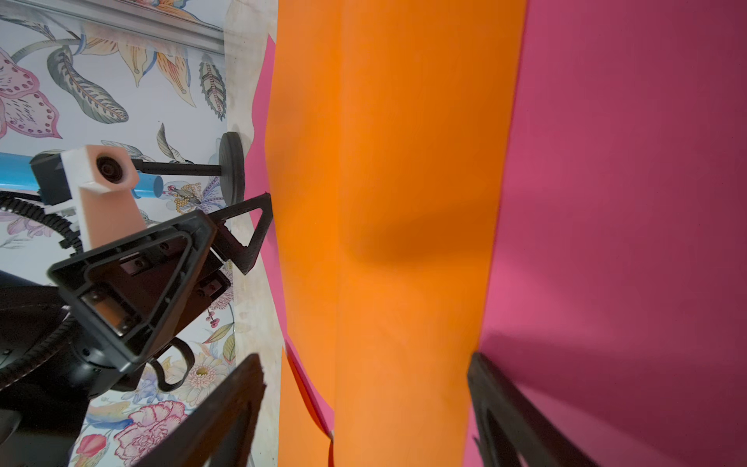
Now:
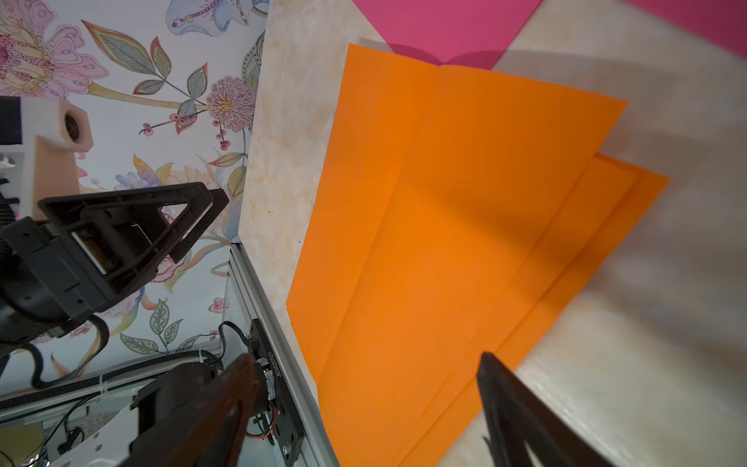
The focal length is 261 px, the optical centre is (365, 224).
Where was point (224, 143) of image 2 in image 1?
[214, 321]
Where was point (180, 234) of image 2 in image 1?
moved
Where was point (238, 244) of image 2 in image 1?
hidden
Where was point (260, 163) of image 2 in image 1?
[241, 349]
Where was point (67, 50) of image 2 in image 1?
hidden
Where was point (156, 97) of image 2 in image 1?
hidden
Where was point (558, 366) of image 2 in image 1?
out of view
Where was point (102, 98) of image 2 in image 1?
hidden
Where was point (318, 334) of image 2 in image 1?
out of view
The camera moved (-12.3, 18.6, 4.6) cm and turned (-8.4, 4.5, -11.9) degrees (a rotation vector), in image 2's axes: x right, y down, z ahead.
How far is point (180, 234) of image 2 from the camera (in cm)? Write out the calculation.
Same point in image 1: it moved, so can't triangulate
Estimated depth ≈ 17.5 cm
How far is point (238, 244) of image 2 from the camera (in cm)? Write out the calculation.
Same point in image 1: hidden, so can't triangulate
Estimated depth ≈ 61.1 cm
